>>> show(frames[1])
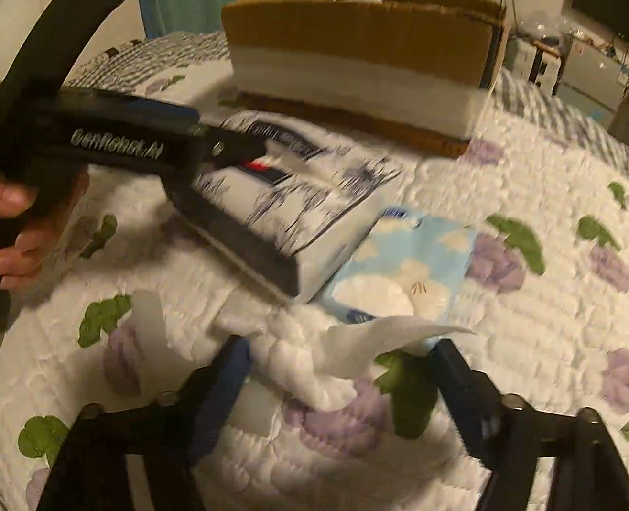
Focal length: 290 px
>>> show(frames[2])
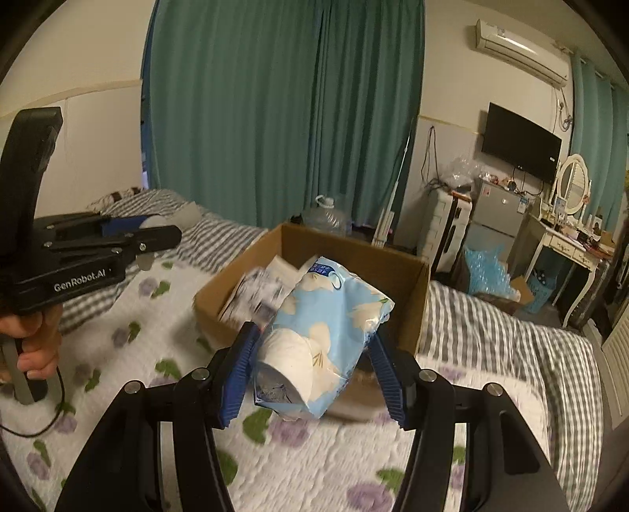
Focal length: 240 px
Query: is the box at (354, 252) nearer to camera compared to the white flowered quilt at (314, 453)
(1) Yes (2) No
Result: (2) No
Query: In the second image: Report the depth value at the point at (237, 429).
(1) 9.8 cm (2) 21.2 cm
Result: (2) 21.2 cm
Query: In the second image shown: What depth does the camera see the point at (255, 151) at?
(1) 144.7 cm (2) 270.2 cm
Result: (1) 144.7 cm
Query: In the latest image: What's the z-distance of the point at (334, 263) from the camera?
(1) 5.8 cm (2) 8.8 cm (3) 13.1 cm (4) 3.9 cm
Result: (3) 13.1 cm
